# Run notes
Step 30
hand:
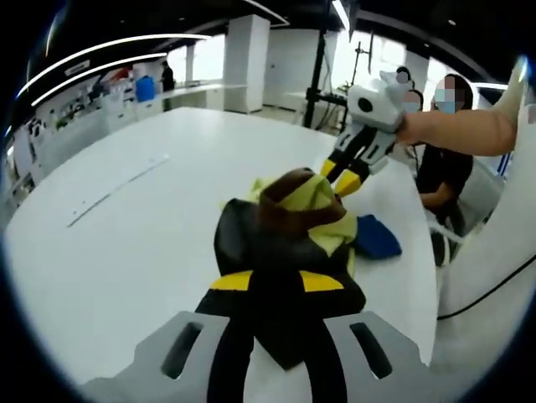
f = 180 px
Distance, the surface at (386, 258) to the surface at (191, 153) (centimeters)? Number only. 43.8
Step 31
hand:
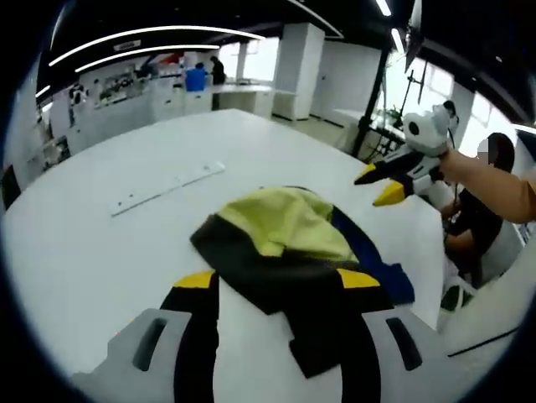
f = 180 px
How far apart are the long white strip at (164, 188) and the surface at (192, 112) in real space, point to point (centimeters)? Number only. 210.1
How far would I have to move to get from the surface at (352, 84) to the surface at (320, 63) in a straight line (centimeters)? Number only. 109.8
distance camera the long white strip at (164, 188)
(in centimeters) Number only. 33.3
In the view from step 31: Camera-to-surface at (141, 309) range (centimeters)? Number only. 14.4
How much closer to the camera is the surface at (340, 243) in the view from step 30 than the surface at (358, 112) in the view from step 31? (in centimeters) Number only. 213.3
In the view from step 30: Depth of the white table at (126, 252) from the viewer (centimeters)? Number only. 16.5
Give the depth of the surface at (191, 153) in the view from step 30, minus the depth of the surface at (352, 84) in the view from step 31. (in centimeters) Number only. -310.6
